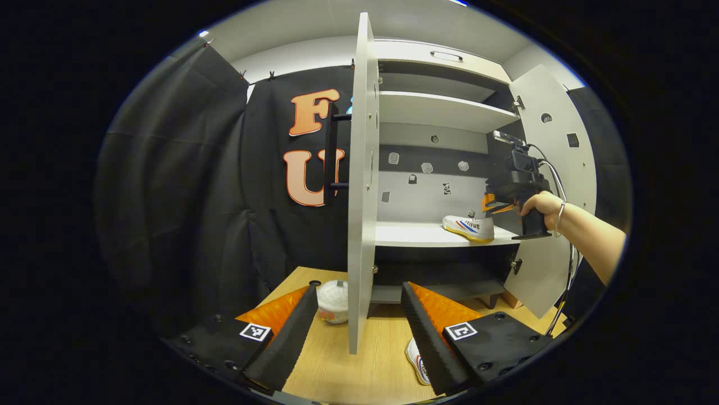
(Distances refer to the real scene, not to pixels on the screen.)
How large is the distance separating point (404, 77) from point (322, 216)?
84.4cm

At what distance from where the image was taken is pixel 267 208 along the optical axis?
3.138 ft

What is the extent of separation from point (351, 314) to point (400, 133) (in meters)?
0.738

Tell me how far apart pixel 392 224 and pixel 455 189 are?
335mm

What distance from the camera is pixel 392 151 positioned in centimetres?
71.4

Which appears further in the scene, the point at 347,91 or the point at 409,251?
the point at 347,91

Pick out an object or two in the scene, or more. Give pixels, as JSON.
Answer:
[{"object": "wooden floor", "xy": [348, 365]}]

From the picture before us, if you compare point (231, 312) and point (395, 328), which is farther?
point (231, 312)

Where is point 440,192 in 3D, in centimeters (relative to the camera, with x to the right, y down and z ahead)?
(34.8, -5.9, 70.9)

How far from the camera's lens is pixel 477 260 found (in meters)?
0.642

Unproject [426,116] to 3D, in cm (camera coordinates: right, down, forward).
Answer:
(24.6, -36.2, 55.0)

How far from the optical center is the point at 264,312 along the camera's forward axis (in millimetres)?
90

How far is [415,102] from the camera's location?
443mm

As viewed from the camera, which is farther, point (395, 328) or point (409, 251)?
point (409, 251)

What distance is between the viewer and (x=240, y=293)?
0.712 meters

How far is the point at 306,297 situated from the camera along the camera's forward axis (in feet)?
0.410

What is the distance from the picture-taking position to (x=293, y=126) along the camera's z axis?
905mm

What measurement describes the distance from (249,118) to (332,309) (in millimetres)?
1206
